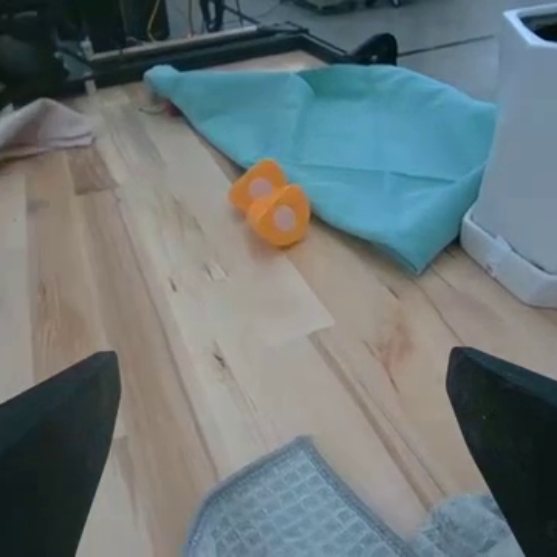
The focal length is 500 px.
Prompt: Work out where to send the fingers, relative to themselves, to reach the grey cloth at <285, 511>.
Response: right: 0.9 centimeters, down: 10.1 centimeters and forward: 6.0 centimeters

